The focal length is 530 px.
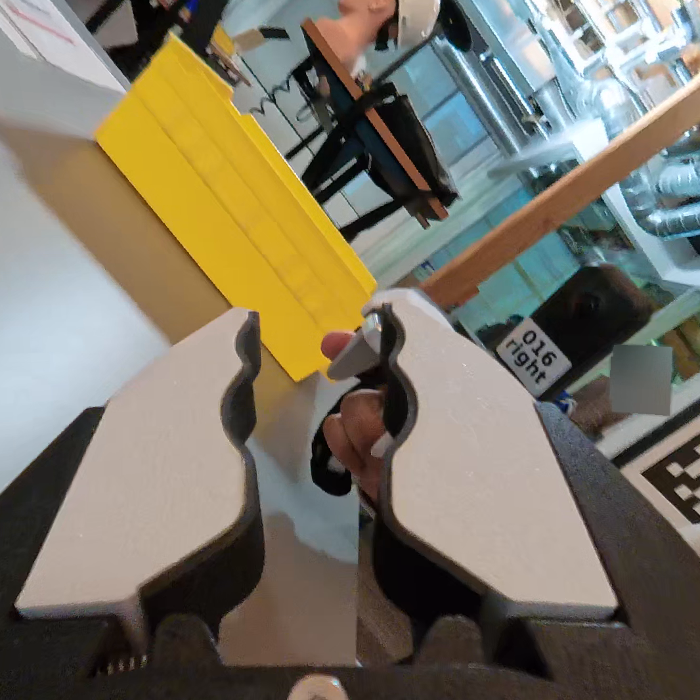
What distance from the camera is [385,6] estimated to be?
5.456ft

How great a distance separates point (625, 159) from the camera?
9.372ft

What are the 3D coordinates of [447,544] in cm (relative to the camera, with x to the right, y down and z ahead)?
(1.2, 2.5, 7.0)

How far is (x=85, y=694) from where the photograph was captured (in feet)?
0.164

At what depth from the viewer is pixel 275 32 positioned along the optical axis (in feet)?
14.213

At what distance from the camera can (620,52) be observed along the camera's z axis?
3.880 m

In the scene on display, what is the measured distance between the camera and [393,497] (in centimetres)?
7.7

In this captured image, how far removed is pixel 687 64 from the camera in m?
3.466

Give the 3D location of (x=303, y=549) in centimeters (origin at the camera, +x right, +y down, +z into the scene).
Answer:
(-2.9, 11.5, 30.3)

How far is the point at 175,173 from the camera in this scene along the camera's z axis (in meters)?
0.420

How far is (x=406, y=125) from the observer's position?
1.746 m
